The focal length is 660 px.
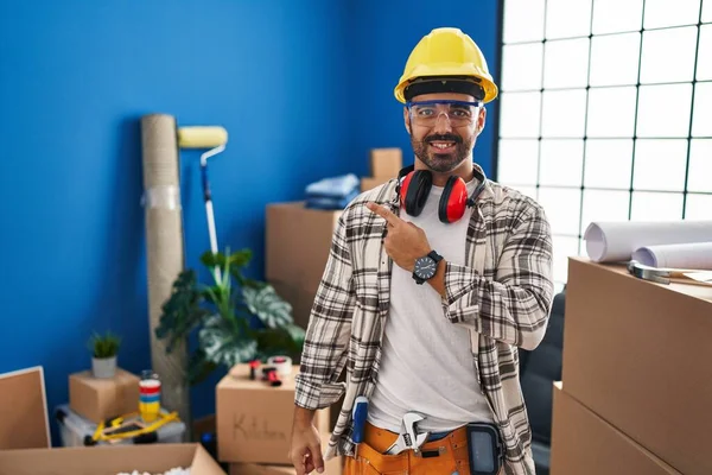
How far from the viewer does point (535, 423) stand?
2.76 meters

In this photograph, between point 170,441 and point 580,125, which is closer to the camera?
point 170,441

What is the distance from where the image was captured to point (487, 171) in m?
3.50

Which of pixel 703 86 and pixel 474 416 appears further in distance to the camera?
pixel 703 86

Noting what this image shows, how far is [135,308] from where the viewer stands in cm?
313

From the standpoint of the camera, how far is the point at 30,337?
9.19 ft

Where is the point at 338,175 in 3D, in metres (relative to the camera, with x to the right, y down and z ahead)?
(-0.11, -0.39, 4.07)

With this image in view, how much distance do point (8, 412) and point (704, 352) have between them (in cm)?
258

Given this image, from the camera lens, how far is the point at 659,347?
131 centimetres

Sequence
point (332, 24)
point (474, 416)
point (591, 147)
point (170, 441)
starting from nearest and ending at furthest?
point (474, 416), point (170, 441), point (591, 147), point (332, 24)

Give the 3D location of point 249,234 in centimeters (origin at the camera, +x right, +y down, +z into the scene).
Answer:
(-58, -2, 360)

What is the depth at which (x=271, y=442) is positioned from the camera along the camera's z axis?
2.54 metres

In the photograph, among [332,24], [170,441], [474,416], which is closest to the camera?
[474,416]

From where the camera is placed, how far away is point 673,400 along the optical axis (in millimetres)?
1276

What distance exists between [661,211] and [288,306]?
5.82ft

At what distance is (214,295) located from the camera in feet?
9.91

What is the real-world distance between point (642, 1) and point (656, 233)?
187 cm

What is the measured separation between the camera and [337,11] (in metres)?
3.89

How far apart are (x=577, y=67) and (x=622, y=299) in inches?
83.9

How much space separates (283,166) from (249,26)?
77cm

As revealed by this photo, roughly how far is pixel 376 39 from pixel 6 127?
207 cm

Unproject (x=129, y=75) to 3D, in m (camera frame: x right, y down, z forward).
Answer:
(-1.04, -0.74, 3.00)

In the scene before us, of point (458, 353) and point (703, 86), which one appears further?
point (703, 86)
